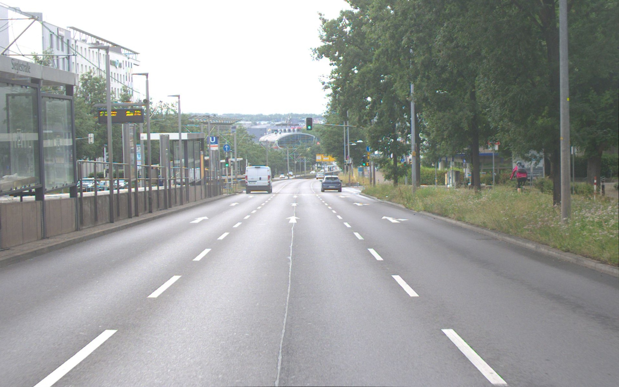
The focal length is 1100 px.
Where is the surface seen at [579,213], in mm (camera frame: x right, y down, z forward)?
(5569, 477, 22590)

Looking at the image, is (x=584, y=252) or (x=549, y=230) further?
(x=549, y=230)

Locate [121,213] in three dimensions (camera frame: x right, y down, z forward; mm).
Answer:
(-5427, 706, 32145)

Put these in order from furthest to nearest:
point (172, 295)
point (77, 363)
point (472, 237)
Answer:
point (472, 237)
point (172, 295)
point (77, 363)

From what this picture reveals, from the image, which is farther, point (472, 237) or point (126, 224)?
point (126, 224)

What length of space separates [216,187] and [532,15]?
4050cm

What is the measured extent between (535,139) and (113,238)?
10211 mm

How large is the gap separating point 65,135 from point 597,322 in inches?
635

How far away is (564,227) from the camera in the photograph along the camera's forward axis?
21.4 meters

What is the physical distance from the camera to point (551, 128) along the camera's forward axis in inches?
989

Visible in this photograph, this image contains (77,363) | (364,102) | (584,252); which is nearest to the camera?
(77,363)

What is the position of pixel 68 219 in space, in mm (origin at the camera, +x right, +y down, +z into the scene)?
(-5467, 684, 25282)

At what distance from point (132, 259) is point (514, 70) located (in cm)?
1071

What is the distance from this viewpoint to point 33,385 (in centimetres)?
823

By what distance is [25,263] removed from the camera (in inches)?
747

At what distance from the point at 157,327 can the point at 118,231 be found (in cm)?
1712

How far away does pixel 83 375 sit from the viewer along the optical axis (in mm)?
8599

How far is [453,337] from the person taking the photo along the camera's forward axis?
1064 cm

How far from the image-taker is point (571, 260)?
19652 millimetres

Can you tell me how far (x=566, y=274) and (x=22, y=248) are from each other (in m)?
10.0

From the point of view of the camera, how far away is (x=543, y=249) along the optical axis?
72.9 feet

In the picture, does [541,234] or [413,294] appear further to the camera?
[541,234]

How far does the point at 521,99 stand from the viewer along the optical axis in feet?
82.3
